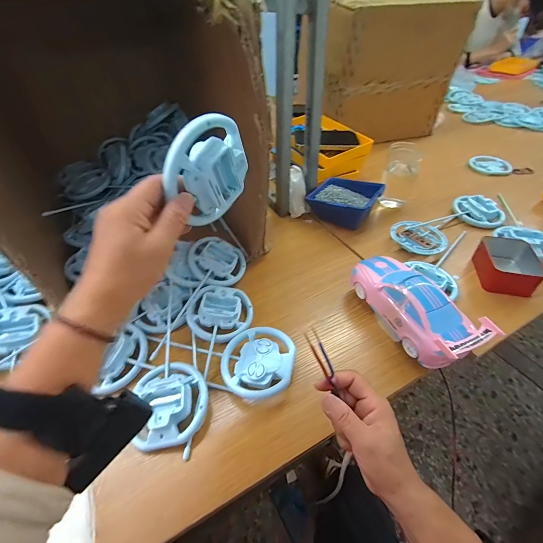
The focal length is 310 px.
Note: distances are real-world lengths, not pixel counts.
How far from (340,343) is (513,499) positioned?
94.9cm

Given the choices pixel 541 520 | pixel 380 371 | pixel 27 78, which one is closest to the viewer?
pixel 380 371

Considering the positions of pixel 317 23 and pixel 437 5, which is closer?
pixel 317 23

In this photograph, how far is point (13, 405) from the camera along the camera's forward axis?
195mm

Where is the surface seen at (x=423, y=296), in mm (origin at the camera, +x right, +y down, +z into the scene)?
(202, 32, 412)

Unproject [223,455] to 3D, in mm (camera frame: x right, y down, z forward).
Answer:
(-58, 221, 385)

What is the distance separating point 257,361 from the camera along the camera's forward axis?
428 mm

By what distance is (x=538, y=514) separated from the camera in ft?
3.025

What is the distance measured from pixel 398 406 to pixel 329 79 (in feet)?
3.611

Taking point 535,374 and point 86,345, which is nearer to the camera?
point 86,345

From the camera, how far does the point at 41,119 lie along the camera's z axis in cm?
63.9

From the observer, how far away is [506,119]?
965 mm

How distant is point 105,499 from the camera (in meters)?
0.353

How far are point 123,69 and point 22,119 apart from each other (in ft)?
0.769

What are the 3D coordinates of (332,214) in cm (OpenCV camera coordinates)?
(13.2, -12.5, 65.7)

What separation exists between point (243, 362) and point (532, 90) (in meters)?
1.439

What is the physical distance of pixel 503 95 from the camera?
120.4 centimetres

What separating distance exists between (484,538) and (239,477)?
247mm

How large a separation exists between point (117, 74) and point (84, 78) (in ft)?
0.220

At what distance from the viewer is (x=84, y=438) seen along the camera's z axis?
0.235 metres

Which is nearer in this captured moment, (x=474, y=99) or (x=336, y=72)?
(x=336, y=72)

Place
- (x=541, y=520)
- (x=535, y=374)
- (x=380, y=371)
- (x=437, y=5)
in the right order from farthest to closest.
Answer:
(x=535, y=374) → (x=541, y=520) → (x=437, y=5) → (x=380, y=371)

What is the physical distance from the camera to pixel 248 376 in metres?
0.417
